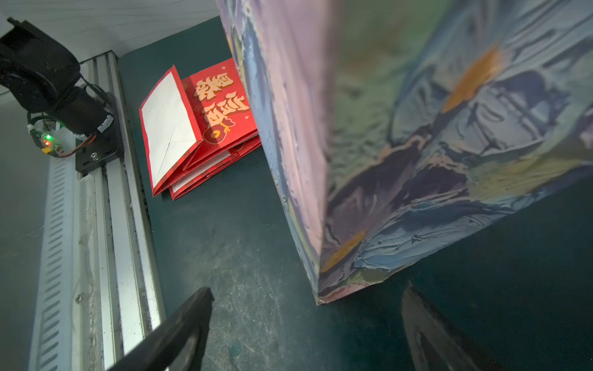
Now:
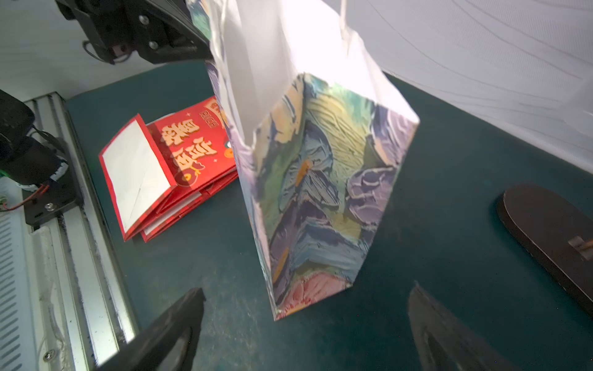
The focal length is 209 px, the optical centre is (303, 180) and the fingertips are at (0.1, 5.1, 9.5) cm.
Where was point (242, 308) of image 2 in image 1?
[264, 286]
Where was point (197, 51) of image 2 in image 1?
out of view
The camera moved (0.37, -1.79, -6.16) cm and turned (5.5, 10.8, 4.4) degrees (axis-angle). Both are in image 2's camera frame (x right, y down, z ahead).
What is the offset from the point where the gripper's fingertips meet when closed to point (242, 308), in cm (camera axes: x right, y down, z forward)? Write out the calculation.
In image 1: (264, 286)
Lens distortion: small, but non-square pixels can throw off triangulation
Estimated depth ≈ 27.2 cm
Right of the camera ≈ -8.0 cm
Down from the camera ≈ 15.5 cm
Offset = (right, down, depth) - fingertips = (-8.0, 15.5, 27.2) - (0.1, 5.1, 9.5) = (-8.1, 10.4, 17.7) cm
Between the fingers? no
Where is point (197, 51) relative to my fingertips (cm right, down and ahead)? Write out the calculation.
In image 1: out of view, so can't triangulate
Estimated depth ≈ 22.4 cm
Right of the camera ≈ -11.5 cm
Down from the camera ≈ -13.0 cm
Offset = (right, down, depth) - fingertips = (-11.5, -13.0, 22.4) - (0.1, 5.1, 9.5) = (-11.6, -18.1, 12.9) cm
Between the fingers? no
